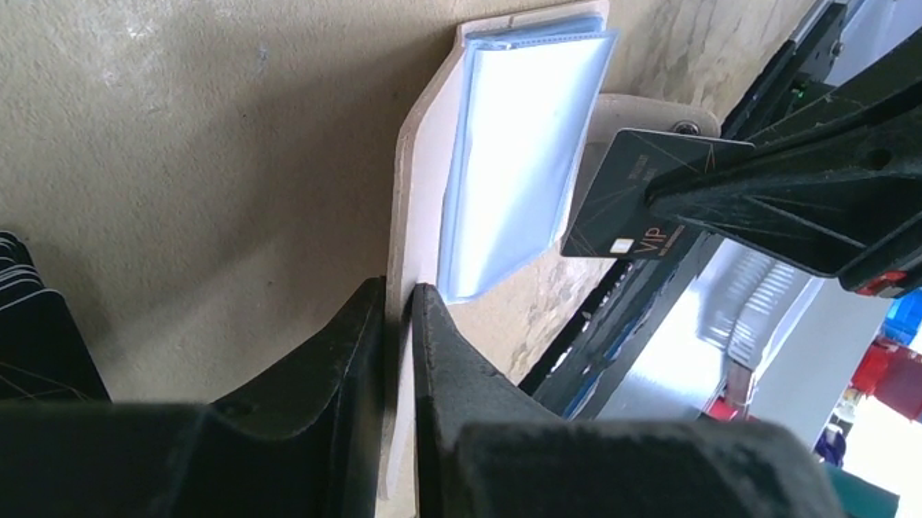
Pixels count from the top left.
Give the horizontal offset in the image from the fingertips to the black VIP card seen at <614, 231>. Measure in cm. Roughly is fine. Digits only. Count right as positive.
9
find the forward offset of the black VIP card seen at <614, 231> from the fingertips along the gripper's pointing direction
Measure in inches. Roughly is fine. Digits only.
3
